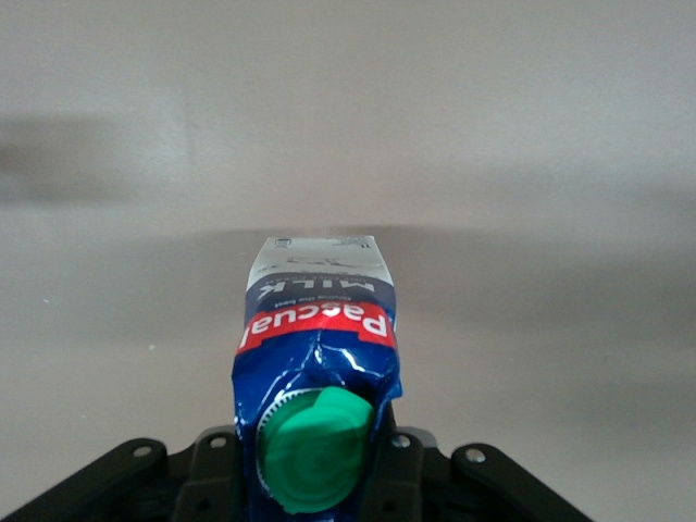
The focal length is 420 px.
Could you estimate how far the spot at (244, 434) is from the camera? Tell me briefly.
Around 0.119 m.
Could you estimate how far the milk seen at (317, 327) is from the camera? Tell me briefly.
Around 0.123 m.
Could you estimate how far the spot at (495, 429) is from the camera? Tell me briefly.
Around 0.451 m.
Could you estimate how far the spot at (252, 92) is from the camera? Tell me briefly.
Around 0.364 m.
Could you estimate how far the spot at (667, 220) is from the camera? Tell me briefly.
Around 0.406 m.
